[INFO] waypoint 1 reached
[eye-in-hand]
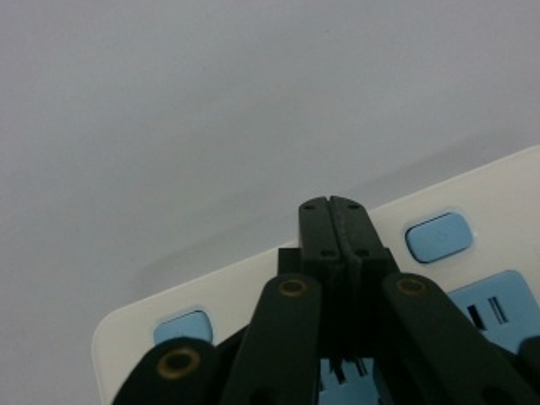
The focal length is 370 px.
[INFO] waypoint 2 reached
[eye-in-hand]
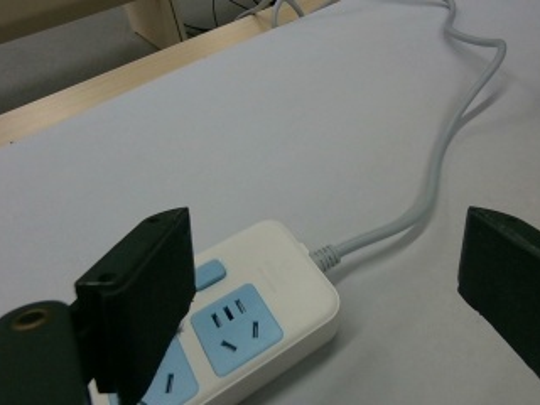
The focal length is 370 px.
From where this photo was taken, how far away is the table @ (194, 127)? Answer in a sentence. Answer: Seen from the camera, the table @ (194, 127) lies at a depth of 33.0 centimeters.
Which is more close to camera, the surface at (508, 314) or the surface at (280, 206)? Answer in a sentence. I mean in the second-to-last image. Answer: Of the surface at (508, 314) and the surface at (280, 206), the one in front from the camera's view is the surface at (508, 314).
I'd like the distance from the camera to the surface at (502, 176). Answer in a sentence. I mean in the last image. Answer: The camera's distance to the surface at (502, 176) comes out to 25.7 centimeters.
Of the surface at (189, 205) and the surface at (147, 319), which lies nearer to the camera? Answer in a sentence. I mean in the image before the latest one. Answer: Between the surface at (189, 205) and the surface at (147, 319), the one closer to the camera is the surface at (147, 319).
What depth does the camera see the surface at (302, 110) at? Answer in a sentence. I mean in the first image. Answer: The distance from the camera to the surface at (302, 110) is 15.8 centimeters.
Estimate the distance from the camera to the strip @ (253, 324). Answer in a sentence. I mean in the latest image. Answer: The picture puts the strip @ (253, 324) at a depth of 17.2 centimeters.
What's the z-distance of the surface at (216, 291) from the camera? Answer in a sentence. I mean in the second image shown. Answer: The range from the camera to the surface at (216, 291) is 18.6 centimeters.
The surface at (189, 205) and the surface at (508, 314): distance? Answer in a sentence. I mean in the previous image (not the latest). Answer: A straight line from the surface at (189, 205) to the surface at (508, 314) would be 12.2 centimeters long.
